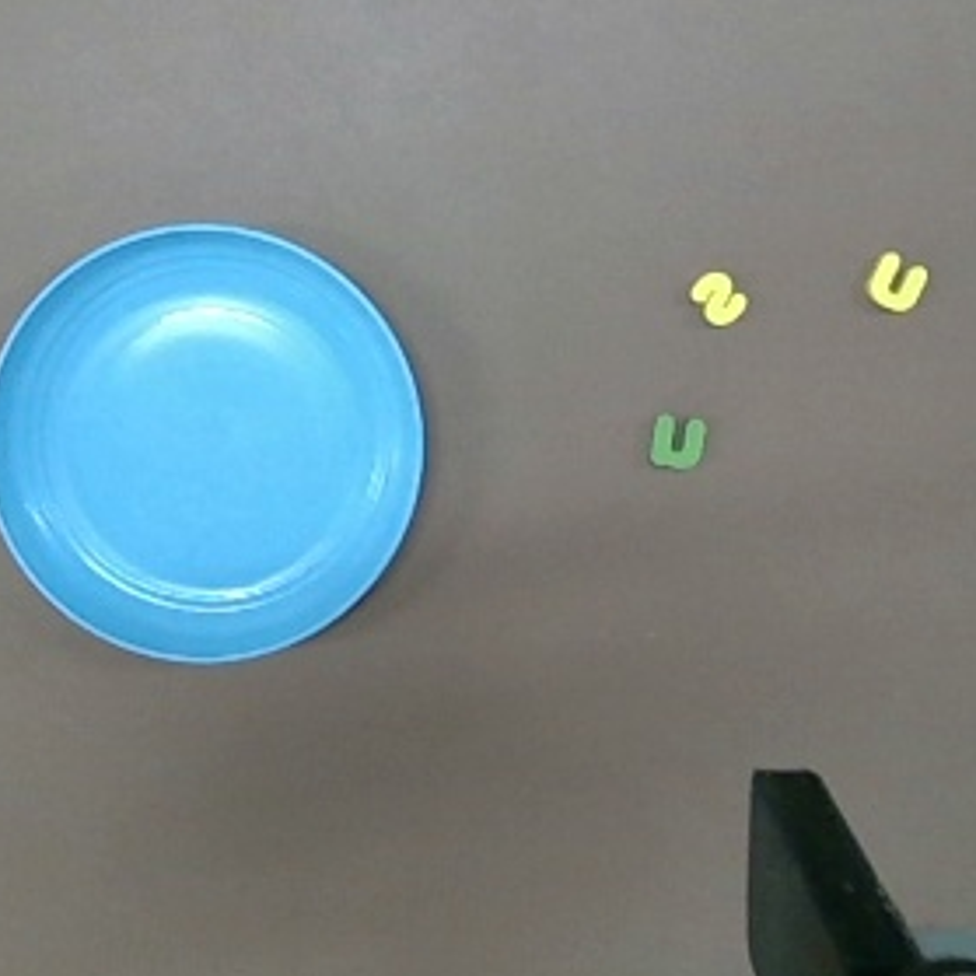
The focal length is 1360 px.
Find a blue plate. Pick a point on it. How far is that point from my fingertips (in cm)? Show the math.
Where the fingertips would meet: pixel (356, 800), depth ≈ 16.4 cm
Blue plate: pixel (201, 432), depth ≈ 62.6 cm
Ahead = object depth − fingertip depth = 62.6 − 16.4 = 46.2 cm
Right of the fingertips ≈ -10.0 cm
Down from the fingertips ≈ 0.4 cm
Straight-line distance = √(ahead² + right² + down²) = √(46.2² + (-10.0)² + 0.4²) = 47.3 cm
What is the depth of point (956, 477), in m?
0.638
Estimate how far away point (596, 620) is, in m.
0.639
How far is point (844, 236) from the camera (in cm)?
63.2
